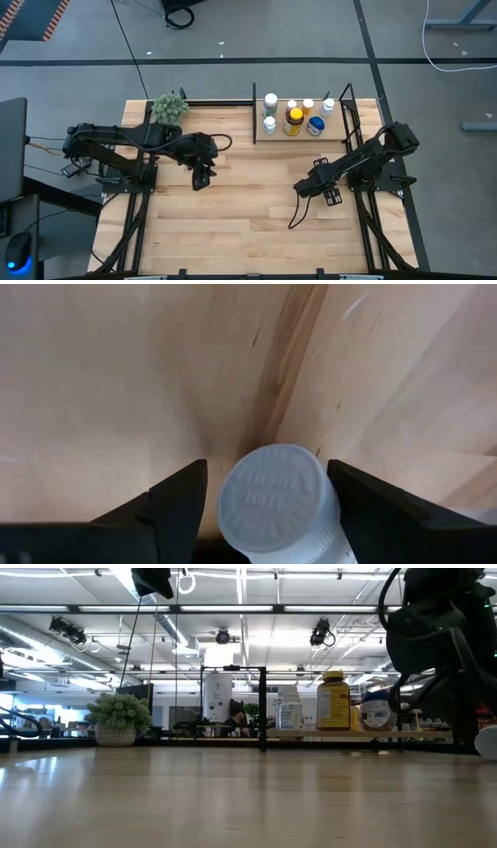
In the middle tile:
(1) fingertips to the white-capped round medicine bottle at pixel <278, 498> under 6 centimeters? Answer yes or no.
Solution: yes
